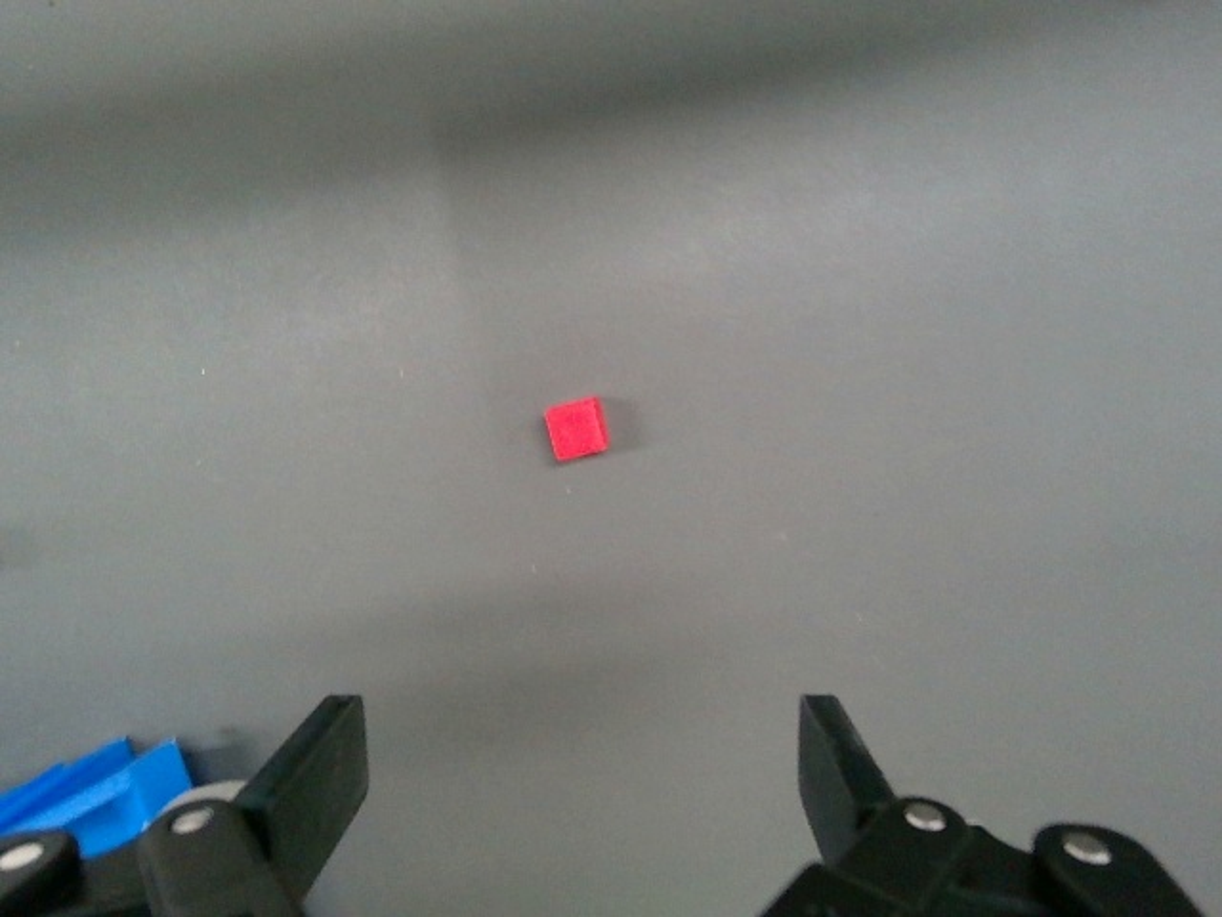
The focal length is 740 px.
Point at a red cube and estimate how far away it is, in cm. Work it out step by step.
Pixel: (575, 425)
Endpoints: (570, 401), (584, 455)
Apparent span = sqrt((584 - 570)^2 + (455 - 401)^2) = 56 px
Actual span ≈ 3.9 cm
Distance = focal length * actual span / apparent span = 740 * 3.9 / 56 = 51.5 cm
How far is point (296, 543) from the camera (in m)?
0.574
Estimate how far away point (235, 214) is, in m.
0.541
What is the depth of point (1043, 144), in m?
0.506
